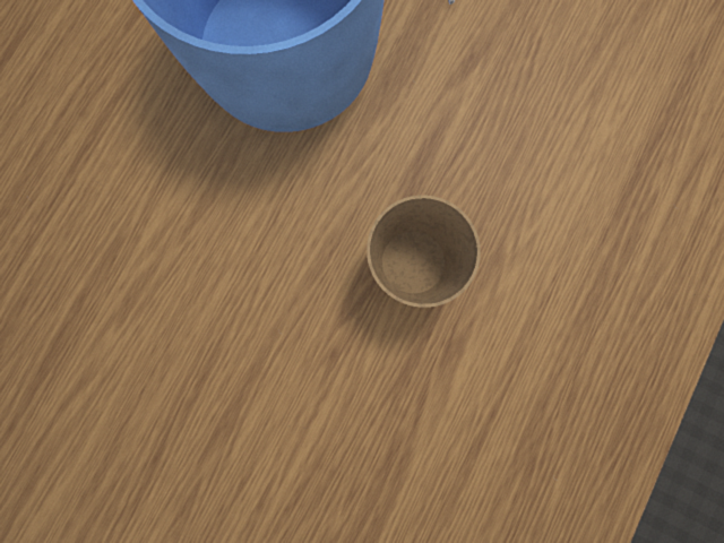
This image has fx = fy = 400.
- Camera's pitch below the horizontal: 83 degrees
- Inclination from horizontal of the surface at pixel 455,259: 77 degrees
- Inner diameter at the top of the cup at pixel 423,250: 2.4 in
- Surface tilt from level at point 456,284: 81 degrees
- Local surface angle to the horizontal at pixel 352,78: 85 degrees
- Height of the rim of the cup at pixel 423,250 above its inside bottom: 1.9 in
